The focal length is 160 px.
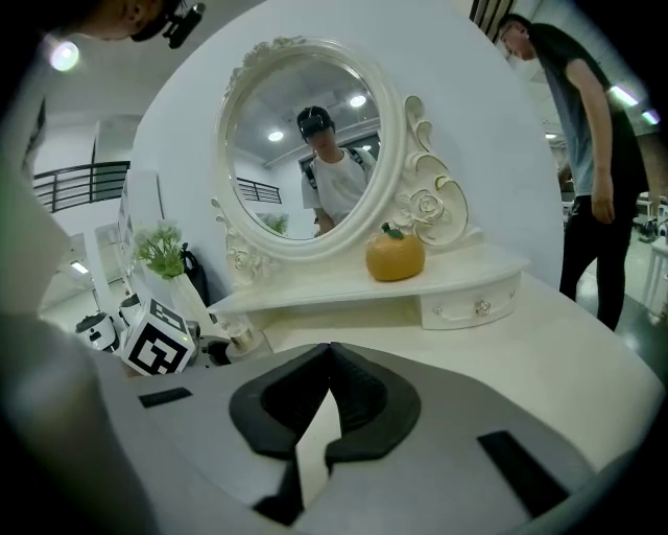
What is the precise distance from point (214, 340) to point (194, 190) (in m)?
0.78

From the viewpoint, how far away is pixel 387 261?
8.99 inches

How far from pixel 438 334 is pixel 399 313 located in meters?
0.09

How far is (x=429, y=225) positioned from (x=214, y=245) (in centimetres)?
80.0

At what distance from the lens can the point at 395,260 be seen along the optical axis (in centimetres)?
22.3

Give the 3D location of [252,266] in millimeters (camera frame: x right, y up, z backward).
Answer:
(-243, -5, -440)

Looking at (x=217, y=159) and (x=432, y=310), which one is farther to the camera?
(x=217, y=159)

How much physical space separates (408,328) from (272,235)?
0.38m

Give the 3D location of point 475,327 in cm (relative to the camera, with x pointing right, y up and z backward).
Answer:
(22.0, -9.7, -18.6)

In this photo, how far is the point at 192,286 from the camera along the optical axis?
1.007ft

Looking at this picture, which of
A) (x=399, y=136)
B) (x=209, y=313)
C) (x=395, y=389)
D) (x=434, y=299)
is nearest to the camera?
(x=395, y=389)

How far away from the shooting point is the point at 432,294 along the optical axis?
20.3cm

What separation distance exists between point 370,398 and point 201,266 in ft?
3.00

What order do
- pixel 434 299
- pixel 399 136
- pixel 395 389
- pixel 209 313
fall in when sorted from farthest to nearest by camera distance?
1. pixel 209 313
2. pixel 399 136
3. pixel 434 299
4. pixel 395 389

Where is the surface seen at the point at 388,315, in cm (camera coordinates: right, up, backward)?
(11.3, -10.1, -30.4)

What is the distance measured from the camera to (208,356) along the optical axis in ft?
0.53

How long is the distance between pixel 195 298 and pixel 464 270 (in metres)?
0.54

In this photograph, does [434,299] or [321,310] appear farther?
[321,310]

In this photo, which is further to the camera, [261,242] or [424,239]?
[261,242]

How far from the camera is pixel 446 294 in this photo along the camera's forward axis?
0.19 m

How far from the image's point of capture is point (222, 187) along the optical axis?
398 millimetres

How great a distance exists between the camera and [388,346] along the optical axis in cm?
22.7

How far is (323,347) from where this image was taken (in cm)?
10.0
